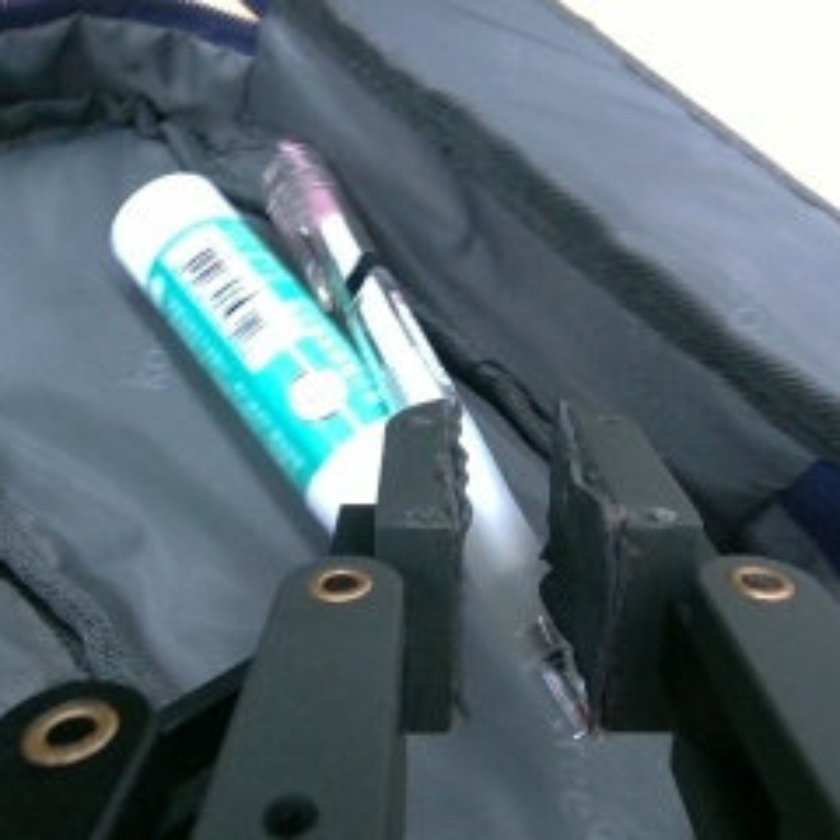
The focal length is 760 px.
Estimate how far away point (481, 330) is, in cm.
16.0
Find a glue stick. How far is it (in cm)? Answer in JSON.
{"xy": [281, 362], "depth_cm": 13.6}
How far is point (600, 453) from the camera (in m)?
0.085
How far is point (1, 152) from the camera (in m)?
0.173
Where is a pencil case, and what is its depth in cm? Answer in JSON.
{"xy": [50, 530], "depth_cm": 13.1}
